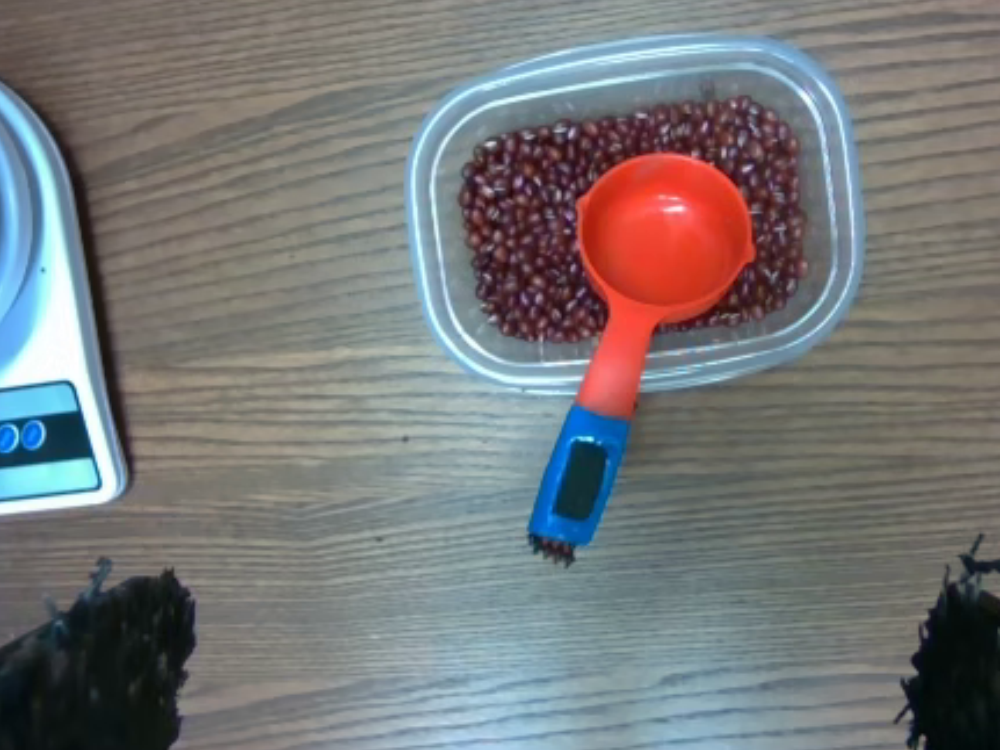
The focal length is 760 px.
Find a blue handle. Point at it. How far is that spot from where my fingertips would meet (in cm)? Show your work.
Where the fingertips would meet: pixel (562, 619), depth ≈ 9.5 cm
Blue handle: pixel (578, 481), depth ≈ 25.6 cm
Ahead = object depth − fingertip depth = 25.6 − 9.5 = 16.1 cm
Right of the fingertips ≈ 0.5 cm
Down from the fingertips ≈ 1.2 cm
Straight-line distance = √(ahead² + right² + down²) = √(16.1² + 0.5² + 1.2²) = 16.2 cm
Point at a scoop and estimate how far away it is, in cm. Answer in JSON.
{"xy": [667, 219], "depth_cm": 28.5}
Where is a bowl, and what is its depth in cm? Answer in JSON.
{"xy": [604, 80], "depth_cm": 26.8}
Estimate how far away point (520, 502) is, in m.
0.35
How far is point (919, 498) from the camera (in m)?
0.33
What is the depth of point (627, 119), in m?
0.30
